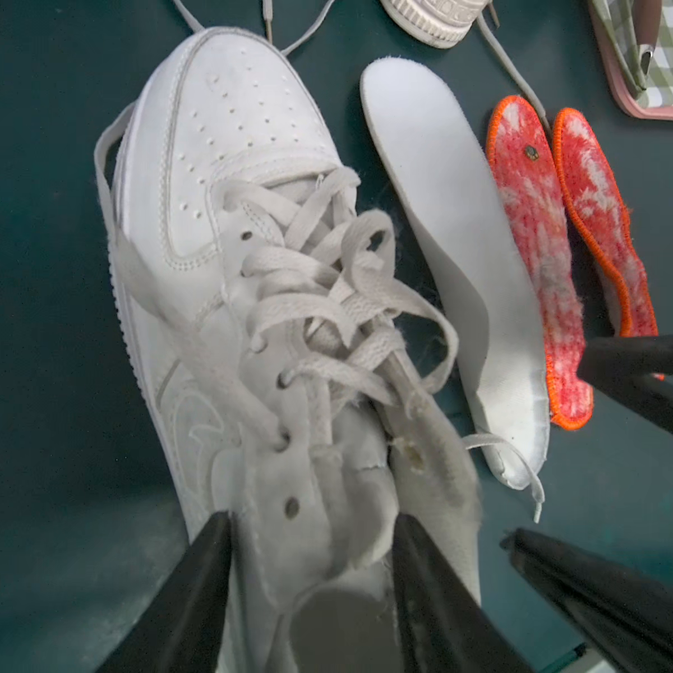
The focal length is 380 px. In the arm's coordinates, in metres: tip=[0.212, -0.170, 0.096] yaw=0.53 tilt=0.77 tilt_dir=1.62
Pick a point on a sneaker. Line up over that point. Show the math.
Sneaker: pixel (260, 295)
Spot straight below the gripper: (314, 541)
Error right in the picture ≈ -0.013 m
Error up in the picture ≈ 0.060 m
Picture right, in the arm's axes = (cos(yaw), sin(yaw)) = (cos(0.53), sin(0.53)) = (0.863, 0.506)
Picture up, in the arm's axes = (-sin(yaw), cos(yaw)) = (-0.506, 0.863)
Move = error right × picture right + error up × picture up = -0.013 × (0.863, 0.506) + 0.060 × (-0.506, 0.863) = (-0.042, 0.045) m
New position = tip + move = (0.212, -0.170) + (-0.042, 0.045) = (0.170, -0.125) m
Distance to move = √((-0.042)² + 0.045²) = 0.062 m
Lined up before moving (within 0.02 m)? 0.062 ≥ 0.02, so no
